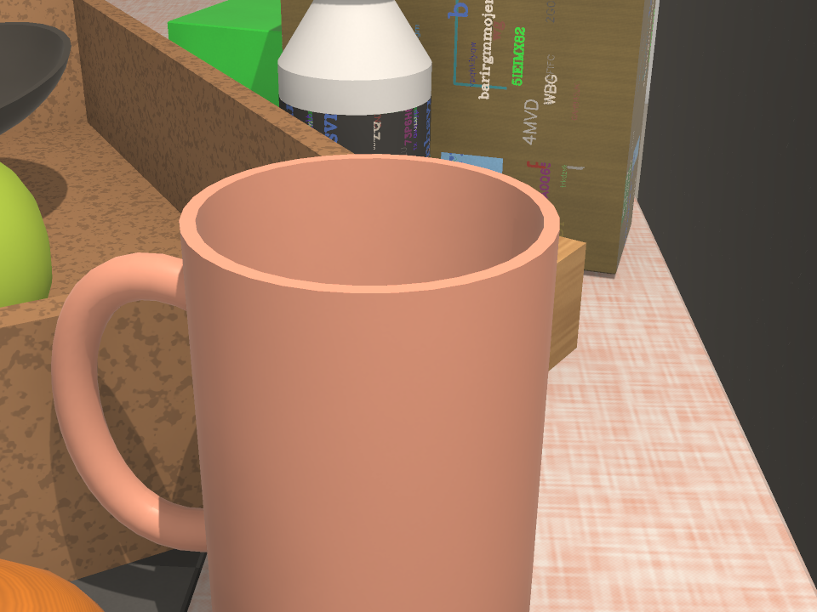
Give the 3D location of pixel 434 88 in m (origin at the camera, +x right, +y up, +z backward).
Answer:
(0.010, 0.086, -0.434)

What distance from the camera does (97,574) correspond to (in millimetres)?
276

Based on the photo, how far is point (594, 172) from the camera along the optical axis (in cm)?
42.9

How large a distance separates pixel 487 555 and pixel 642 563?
3.45 inches

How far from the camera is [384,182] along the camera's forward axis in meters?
0.244

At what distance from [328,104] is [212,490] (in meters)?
0.199

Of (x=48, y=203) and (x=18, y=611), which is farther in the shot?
(x=48, y=203)

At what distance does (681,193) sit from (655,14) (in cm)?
240.8

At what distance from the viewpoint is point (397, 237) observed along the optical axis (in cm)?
25.0

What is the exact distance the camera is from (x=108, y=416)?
26.0 centimetres

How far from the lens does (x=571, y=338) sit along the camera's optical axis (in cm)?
38.7

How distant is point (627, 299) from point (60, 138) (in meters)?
0.333

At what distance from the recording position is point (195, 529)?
251 mm

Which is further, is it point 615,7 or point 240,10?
point 240,10

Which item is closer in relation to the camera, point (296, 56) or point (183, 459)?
point (183, 459)

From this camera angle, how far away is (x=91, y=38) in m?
0.576

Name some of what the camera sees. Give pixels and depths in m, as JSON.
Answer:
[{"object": "mug", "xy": [343, 384], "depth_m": 0.187}]

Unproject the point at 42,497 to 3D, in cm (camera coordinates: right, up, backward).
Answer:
(-8.7, -4.6, -26.0)
